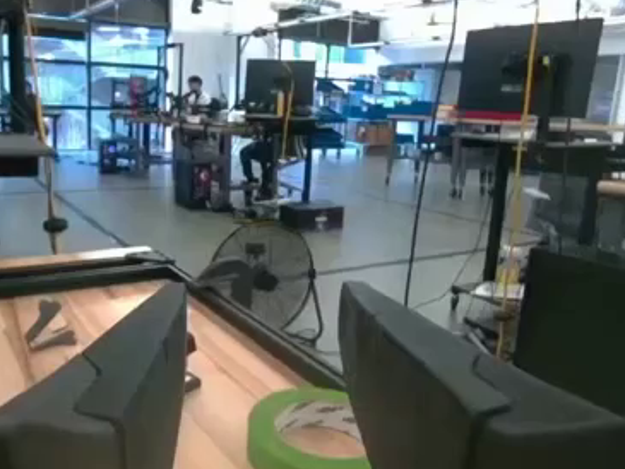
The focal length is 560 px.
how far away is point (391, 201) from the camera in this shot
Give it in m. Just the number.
6.143
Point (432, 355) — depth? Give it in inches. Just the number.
3.1
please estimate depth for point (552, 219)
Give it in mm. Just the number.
2918
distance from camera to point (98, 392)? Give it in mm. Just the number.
60
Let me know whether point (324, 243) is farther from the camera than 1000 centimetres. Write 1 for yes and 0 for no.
0
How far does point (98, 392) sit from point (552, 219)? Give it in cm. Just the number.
308.5
